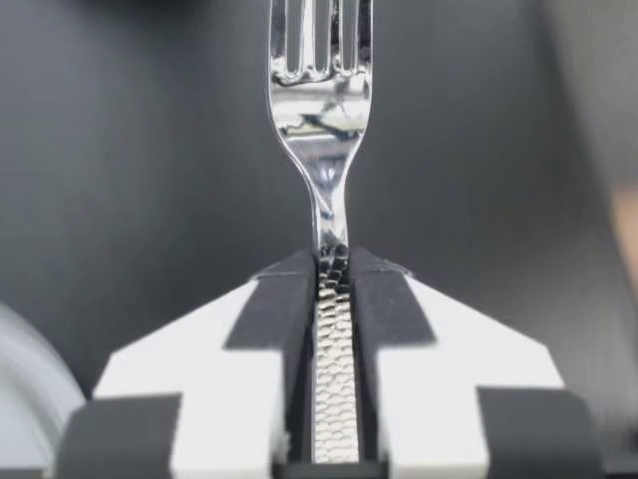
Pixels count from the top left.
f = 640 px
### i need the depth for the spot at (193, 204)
40.3 cm

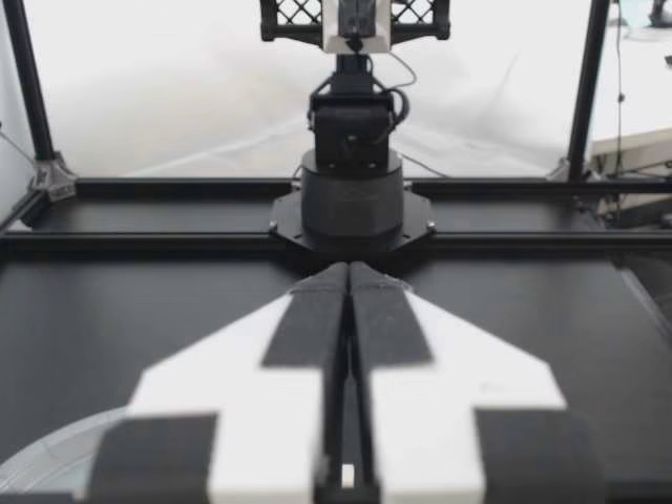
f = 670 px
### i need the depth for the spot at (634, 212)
91.0 cm

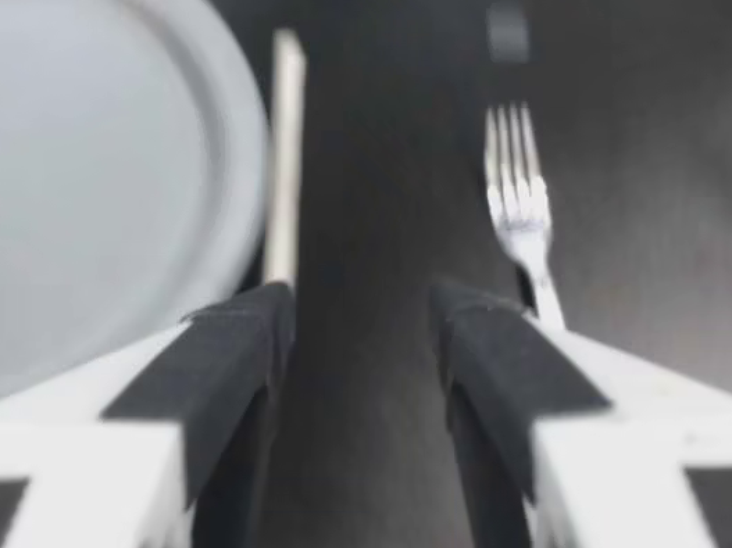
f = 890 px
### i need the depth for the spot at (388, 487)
37.5 cm

